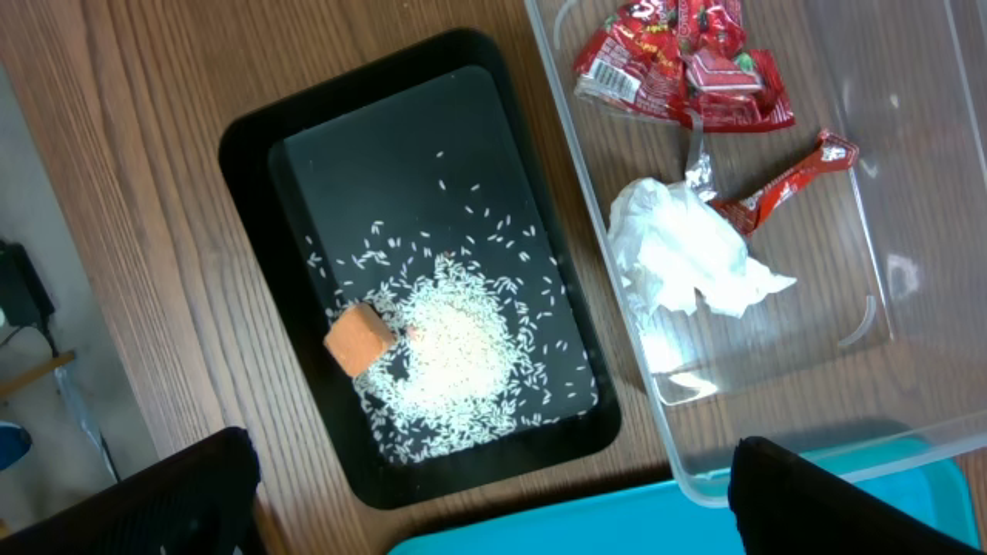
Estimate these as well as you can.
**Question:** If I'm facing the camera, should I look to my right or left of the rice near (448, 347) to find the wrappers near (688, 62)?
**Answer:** Left.

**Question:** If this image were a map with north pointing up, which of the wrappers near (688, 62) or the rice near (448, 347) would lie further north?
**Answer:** The wrappers.

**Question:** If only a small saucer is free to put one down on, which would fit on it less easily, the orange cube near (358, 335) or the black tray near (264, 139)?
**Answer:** The black tray.

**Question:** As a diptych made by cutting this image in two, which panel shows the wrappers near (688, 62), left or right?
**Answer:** Right.

